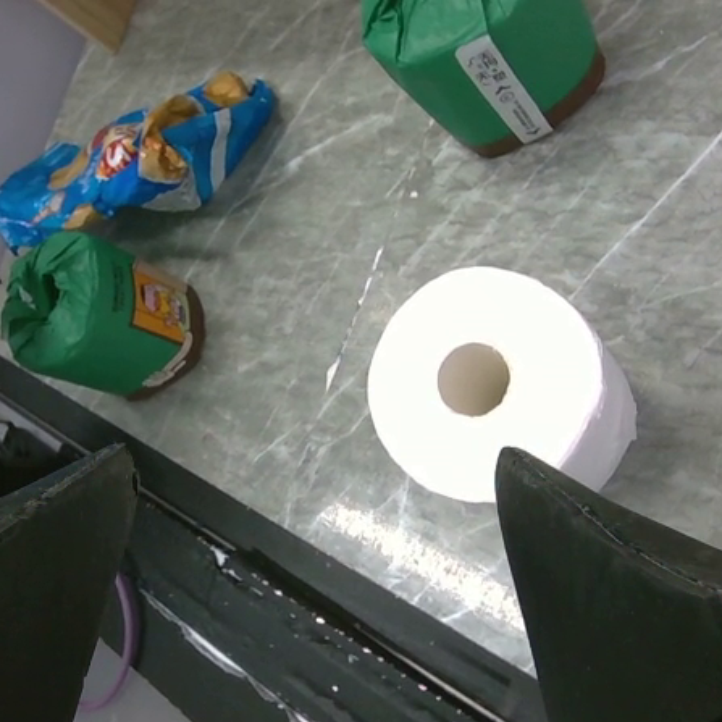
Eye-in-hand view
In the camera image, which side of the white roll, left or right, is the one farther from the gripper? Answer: right
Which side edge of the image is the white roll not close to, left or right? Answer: left
